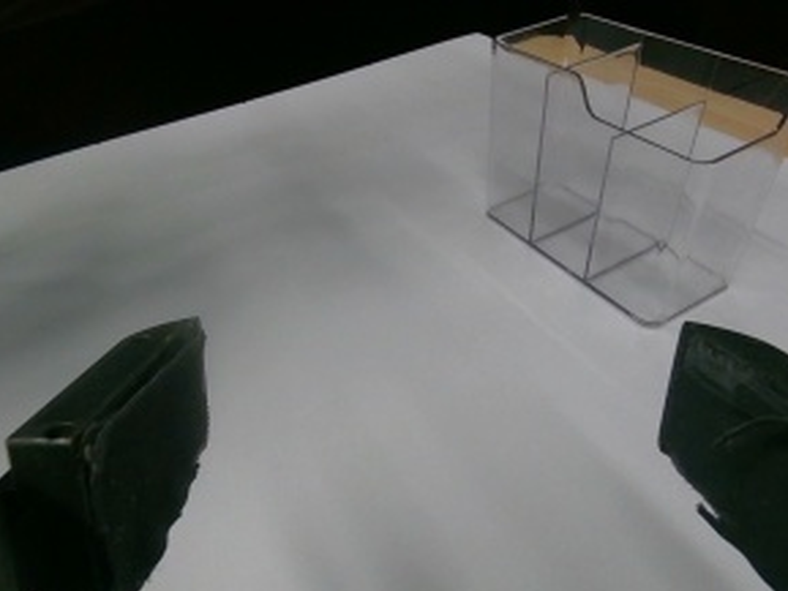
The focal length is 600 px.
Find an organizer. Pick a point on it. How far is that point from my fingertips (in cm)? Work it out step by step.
Where the fingertips would meet: pixel (422, 361), depth ≈ 11.2 cm
Organizer: pixel (642, 126), depth ≈ 25.3 cm
Forward = object depth - fingertip depth = 25.3 - 11.2 = 14.1 cm
Right of the fingertips ≈ 10.6 cm
Down from the fingertips ≈ -9.2 cm
Total distance = sqrt(forward^2 + right^2 + down^2) = sqrt(14.1^2 + 10.6^2 + (-9.2)^2) = 19.9 cm
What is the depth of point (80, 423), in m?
0.063
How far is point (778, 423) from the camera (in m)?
0.071
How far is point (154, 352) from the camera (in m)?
0.078
